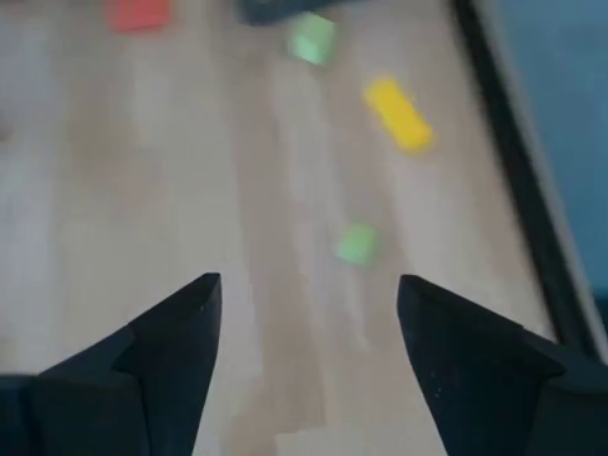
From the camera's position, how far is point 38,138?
414mm

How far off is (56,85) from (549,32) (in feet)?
1.677

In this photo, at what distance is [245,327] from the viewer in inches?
14.43

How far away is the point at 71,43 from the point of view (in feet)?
1.434

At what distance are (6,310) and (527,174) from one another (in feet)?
1.642

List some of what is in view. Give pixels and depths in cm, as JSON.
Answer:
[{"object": "green block", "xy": [356, 243], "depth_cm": 36.8}]

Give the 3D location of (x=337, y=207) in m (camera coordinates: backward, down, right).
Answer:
(-0.387, -0.019, 0.030)

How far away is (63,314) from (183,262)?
127 mm

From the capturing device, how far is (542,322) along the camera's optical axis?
1.168 ft

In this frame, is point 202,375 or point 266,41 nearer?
point 202,375

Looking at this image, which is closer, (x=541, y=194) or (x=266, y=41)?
(x=541, y=194)

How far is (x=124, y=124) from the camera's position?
414 millimetres

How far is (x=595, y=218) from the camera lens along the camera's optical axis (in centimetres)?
37.1

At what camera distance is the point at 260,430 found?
13.68 inches

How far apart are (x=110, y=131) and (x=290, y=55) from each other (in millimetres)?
204

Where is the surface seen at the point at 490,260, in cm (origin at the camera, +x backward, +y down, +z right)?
(-37.0, 2.8, 16.0)

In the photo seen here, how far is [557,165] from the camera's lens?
0.380m

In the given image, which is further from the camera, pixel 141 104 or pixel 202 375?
pixel 141 104
